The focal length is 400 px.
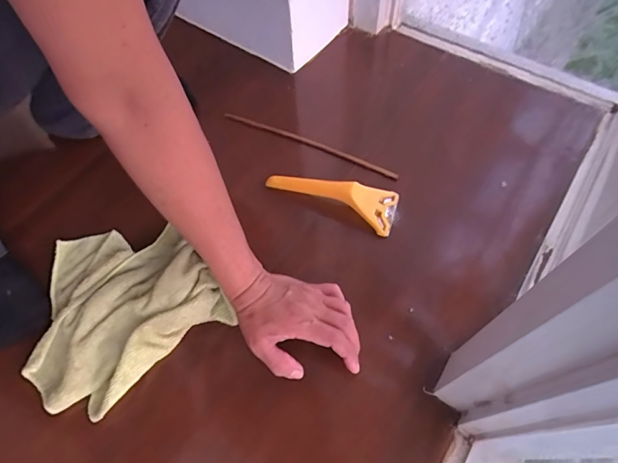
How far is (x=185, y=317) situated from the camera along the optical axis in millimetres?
395

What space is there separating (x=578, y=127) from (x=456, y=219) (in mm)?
280

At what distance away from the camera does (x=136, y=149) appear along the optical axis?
0.322 meters

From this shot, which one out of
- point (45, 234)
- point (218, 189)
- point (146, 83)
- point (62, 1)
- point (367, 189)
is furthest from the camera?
point (45, 234)

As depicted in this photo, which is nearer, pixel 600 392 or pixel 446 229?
pixel 600 392

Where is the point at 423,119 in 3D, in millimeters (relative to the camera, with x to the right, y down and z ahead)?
(203, -199, 708)

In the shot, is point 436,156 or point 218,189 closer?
point 218,189

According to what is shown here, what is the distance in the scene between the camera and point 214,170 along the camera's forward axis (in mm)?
362

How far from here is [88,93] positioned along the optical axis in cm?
28.8

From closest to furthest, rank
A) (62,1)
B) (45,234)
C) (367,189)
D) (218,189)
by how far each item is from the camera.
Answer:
(62,1) → (218,189) → (367,189) → (45,234)

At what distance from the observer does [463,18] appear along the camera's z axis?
0.592m

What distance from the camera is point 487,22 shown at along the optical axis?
0.581m

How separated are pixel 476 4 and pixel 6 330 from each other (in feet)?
2.284

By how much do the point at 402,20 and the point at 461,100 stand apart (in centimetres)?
16.4

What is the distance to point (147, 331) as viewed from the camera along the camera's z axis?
391 mm

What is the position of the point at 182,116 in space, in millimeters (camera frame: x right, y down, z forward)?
(-102, -93, 327)

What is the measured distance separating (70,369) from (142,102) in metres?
0.260

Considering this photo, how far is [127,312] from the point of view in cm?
40.4

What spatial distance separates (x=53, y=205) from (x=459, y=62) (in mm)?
632

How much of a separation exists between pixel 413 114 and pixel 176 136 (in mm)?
508

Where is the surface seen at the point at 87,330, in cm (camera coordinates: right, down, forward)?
(-22.1, 9.9, 40.2)

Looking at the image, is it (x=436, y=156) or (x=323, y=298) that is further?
(x=436, y=156)

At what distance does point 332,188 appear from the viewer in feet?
1.536
